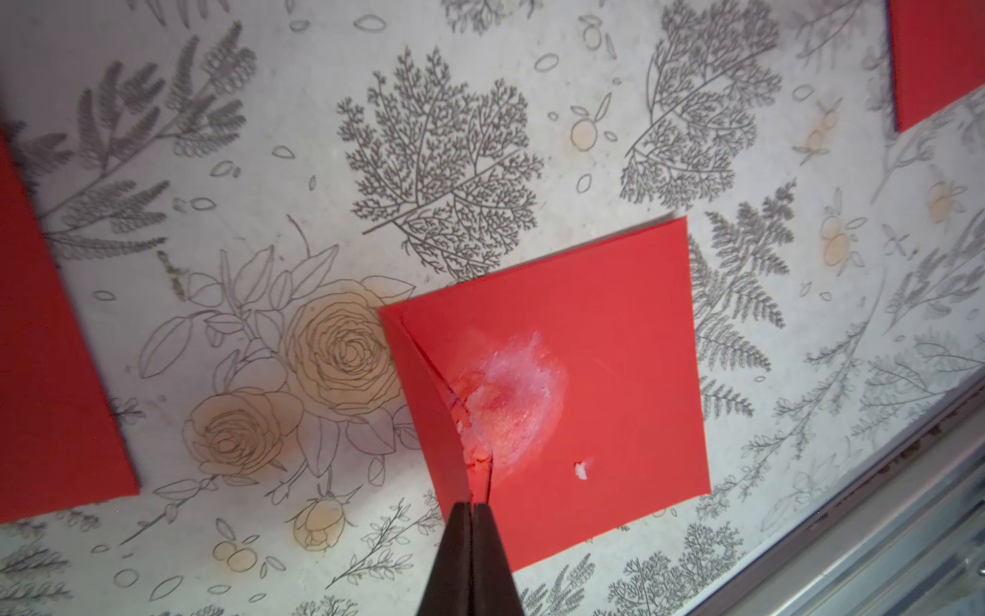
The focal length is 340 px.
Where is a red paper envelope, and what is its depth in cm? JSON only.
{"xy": [545, 358], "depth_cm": 12.1}
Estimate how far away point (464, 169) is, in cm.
10.3
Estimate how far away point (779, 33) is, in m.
0.12
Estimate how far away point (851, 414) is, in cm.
16.2
